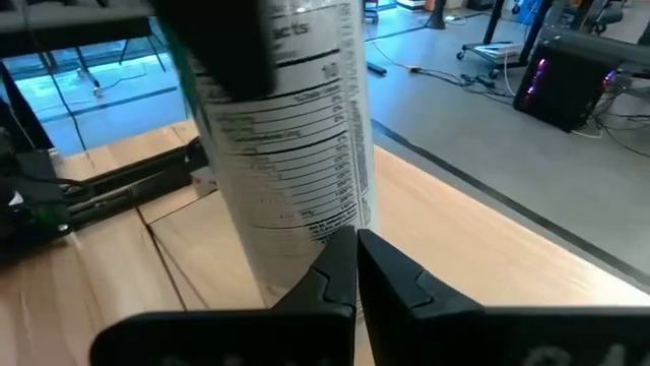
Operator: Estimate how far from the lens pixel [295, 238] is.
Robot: 0.11 m
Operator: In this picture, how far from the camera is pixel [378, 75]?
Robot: 2.94 m
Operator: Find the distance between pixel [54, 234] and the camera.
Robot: 0.38 m
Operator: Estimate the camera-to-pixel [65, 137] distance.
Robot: 2.00 m
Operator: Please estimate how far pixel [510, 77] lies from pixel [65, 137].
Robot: 3.35 m
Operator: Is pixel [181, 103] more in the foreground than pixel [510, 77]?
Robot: Yes
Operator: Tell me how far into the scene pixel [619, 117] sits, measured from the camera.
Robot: 2.44 m
